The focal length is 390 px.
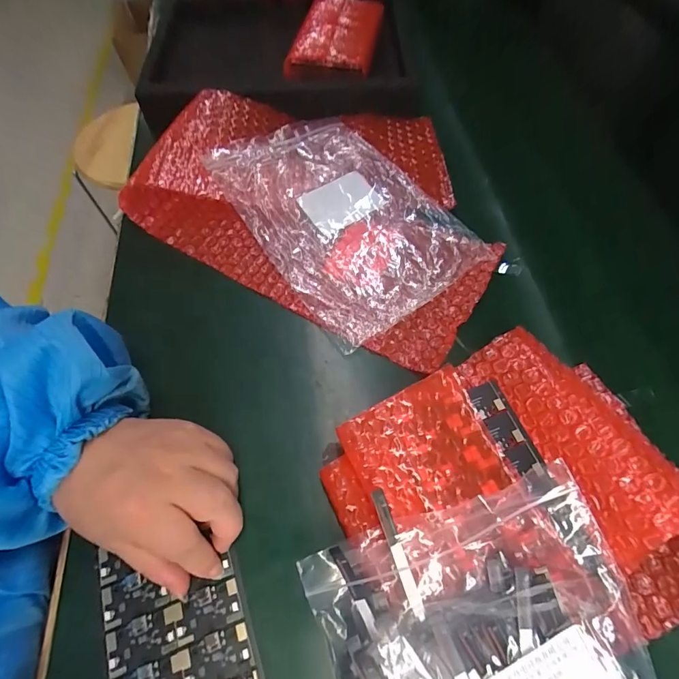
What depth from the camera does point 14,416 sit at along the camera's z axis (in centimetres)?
19.7

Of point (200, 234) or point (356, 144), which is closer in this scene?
point (200, 234)

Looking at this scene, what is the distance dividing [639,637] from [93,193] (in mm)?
1285

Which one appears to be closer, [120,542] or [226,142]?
[120,542]

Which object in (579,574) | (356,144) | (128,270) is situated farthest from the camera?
(356,144)

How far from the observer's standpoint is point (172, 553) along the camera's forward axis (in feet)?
0.663

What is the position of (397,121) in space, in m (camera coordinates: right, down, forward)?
(0.063, -0.238, 0.421)

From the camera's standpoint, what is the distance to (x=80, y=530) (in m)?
0.208

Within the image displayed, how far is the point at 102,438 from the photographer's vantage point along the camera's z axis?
0.222 m

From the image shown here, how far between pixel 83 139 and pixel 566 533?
1.188 meters

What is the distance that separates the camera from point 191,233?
34.8 centimetres

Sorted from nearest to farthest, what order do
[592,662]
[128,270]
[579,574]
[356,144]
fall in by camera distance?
[592,662]
[579,574]
[128,270]
[356,144]

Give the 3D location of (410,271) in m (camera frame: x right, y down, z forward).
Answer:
(0.058, -0.056, 0.319)

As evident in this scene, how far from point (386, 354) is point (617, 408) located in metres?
0.160

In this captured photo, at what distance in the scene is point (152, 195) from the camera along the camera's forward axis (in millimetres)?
351

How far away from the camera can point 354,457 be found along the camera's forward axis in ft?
0.771

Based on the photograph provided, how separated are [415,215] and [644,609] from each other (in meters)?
0.306

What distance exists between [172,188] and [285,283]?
5.35 inches

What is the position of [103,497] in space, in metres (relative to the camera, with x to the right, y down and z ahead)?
(-0.121, 0.081, 0.199)

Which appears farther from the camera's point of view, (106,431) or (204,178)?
(204,178)

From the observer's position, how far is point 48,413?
21.5 centimetres

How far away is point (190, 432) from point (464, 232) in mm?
270

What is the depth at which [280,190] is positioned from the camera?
35.9 cm
